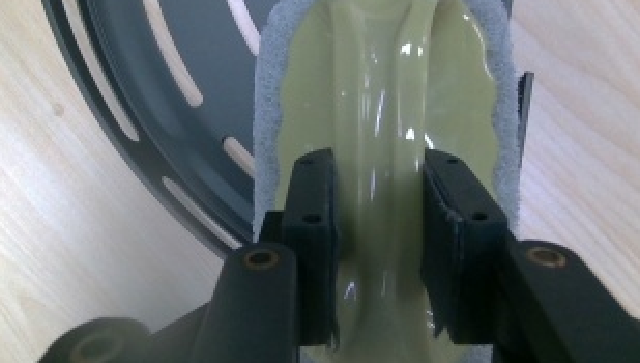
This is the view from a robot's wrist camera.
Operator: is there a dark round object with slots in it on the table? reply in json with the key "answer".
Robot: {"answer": "yes"}
Operator: Is the spot at pixel <69, 119> less than 58 cm from the camera?
Robot: yes
Operator: Find the real distance, not the image one, between the spot at pixel <69, 119> and the spot @ <154, 36>. I need it in centimetres.
Robot: 6.1
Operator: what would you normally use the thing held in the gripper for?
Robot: it looks like a handled scrubber, normally used for scrubbing surfaces clean.
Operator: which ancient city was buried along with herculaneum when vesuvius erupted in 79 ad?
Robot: pompeii was buried in that eruption.
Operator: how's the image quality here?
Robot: a bit soft and grainy
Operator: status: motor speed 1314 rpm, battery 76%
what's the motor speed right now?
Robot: 1314 rpm
